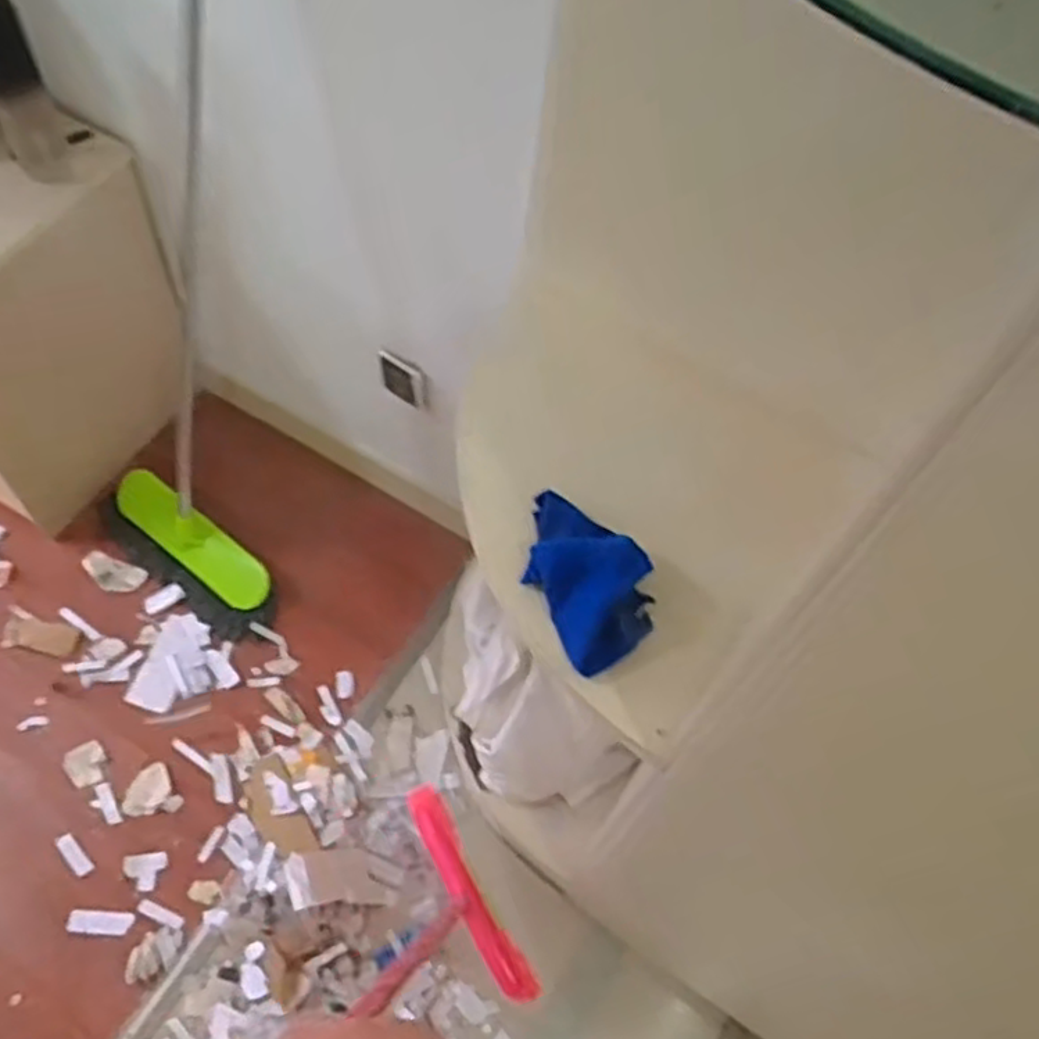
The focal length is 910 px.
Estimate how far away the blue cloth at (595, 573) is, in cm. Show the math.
Edge pixels: (540, 493), (633, 654)
Actual size ~ 18.4 cm
Size in the image = sqrt((633 - 540)**2 + (654 - 493)**2) = 186 px
Distance from the camera = focal length * actual size / size in the image = 910 * 18.4 / 186 = 90.0 cm
